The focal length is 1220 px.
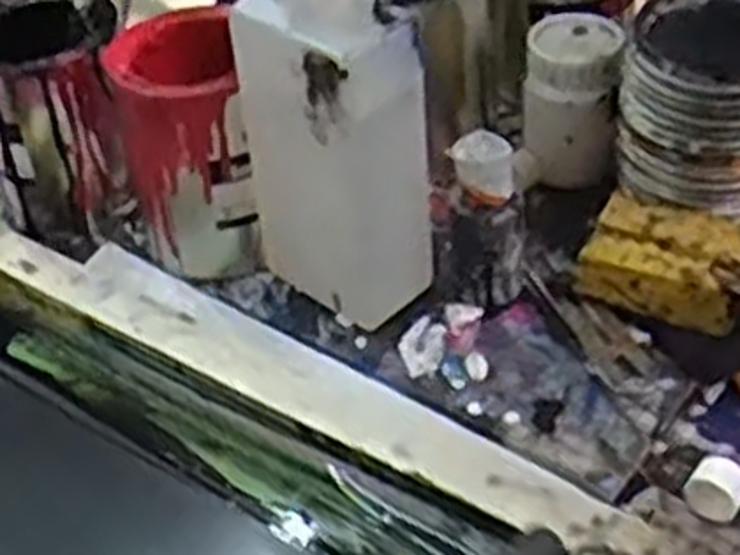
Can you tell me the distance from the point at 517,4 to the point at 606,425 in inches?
13.26

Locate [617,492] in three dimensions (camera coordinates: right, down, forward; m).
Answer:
(0.129, 0.112, 0.653)

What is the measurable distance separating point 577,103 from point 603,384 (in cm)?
19.9

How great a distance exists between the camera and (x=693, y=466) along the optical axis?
0.658 m

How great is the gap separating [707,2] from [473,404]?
11.55 inches

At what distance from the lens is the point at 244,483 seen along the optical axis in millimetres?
642

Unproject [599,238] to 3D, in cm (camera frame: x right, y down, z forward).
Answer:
(13.8, -2.4, 74.1)

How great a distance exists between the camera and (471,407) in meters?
0.695

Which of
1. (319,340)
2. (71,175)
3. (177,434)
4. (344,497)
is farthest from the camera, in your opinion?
(71,175)

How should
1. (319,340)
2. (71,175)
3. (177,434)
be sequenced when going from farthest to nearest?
1. (71,175)
2. (319,340)
3. (177,434)

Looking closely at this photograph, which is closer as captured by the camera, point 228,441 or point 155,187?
point 228,441

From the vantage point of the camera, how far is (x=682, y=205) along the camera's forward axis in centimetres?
75.7

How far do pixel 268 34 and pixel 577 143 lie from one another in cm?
24.7

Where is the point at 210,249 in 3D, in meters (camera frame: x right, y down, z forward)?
(-0.103, -0.018, 0.783)

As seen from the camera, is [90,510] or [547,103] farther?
[547,103]

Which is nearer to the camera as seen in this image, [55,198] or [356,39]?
[356,39]

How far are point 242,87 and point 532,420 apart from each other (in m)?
0.250

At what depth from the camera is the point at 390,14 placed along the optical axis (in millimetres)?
640

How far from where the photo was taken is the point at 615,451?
26.16 inches

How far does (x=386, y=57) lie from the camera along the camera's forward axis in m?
0.640

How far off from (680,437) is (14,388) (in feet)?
1.270

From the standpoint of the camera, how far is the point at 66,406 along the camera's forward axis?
711 millimetres

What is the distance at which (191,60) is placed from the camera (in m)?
0.747
